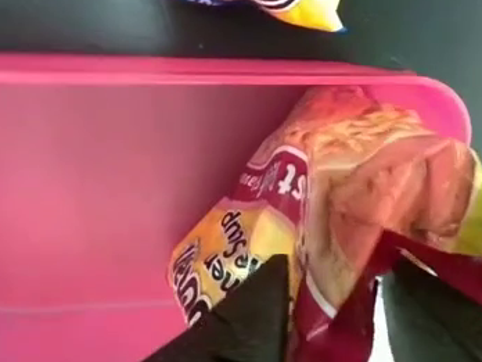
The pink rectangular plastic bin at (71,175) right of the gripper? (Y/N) N
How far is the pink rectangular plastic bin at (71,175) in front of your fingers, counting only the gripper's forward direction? 8.7 centimetres
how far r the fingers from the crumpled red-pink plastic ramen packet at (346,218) 2.3 centimetres
